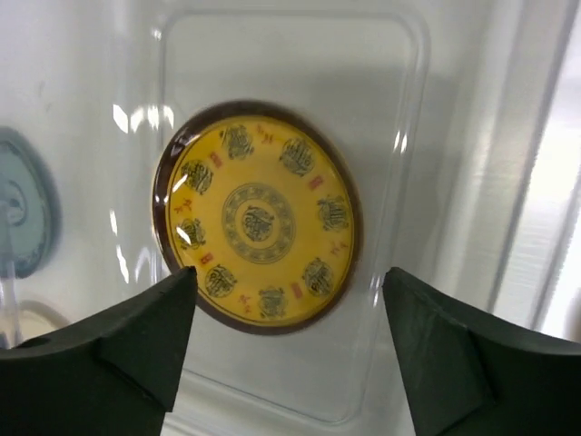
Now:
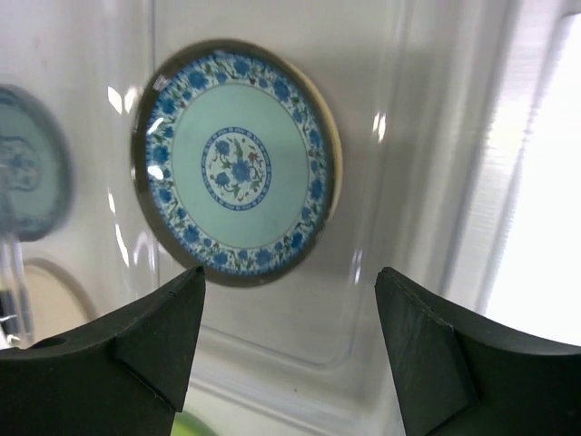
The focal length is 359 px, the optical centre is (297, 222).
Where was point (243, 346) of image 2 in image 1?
[247, 399]
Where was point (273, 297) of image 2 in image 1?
[280, 350]
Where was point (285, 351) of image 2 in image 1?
[291, 405]
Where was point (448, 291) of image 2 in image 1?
hidden
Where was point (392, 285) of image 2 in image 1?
on the gripper
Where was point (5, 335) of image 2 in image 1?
out of view
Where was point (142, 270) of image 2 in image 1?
hidden
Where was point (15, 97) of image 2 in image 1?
[14, 139]
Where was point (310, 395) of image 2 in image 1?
out of view
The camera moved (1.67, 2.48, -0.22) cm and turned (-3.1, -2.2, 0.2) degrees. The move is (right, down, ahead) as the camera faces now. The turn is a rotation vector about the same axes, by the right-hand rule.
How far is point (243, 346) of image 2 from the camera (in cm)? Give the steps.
Match in image 1: (247, 399)
Lens distortion: small
With the camera's turn undone = (247, 399) rotated by (3.1, 2.2, -0.2) degrees = (263, 375)
Parallax in y = 375 - 346 = 29 px
Pixels from centre = 375 - 222 = 153 px
Depth = (focal length × move down - pixels from centre × move ahead) / parallax = (359 × 2.48 - 153 × (-0.22)) / 29 = (890.32 - (-33.66)) / 29 = 923.98 / 29 = 31.9 cm
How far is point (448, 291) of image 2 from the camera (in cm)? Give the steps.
Match in image 1: hidden, so can't triangulate
Estimated depth ≈ 23.4 cm
